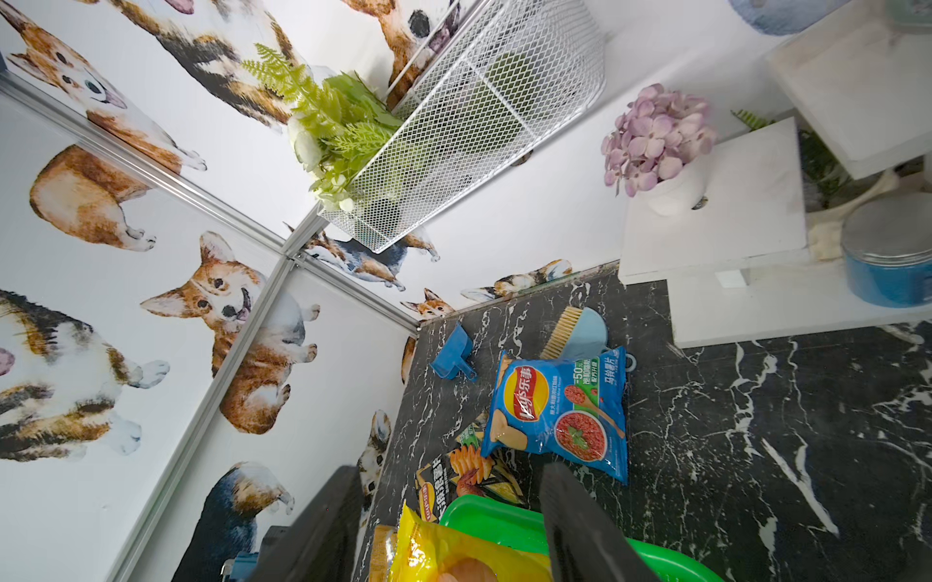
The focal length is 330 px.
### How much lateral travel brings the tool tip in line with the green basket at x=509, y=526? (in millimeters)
right 77 mm

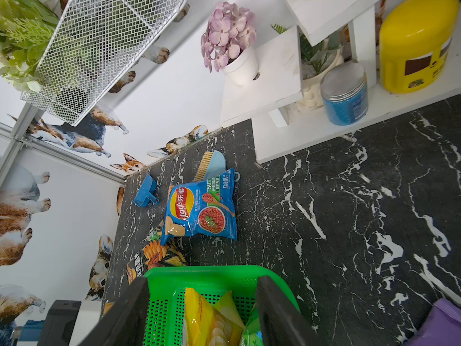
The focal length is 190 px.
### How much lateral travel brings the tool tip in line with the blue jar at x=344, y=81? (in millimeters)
right 232 mm

